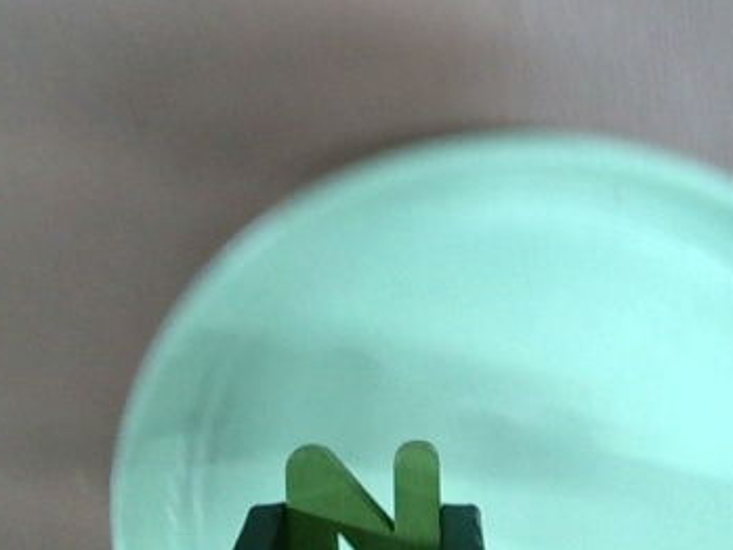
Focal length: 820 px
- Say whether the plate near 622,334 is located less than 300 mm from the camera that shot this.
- Yes
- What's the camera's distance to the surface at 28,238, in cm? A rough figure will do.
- 21 cm
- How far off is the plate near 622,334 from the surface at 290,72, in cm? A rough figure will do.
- 10 cm
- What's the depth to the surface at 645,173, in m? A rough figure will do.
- 0.18 m
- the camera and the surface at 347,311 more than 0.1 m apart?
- Yes
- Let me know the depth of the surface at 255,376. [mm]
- 208 mm
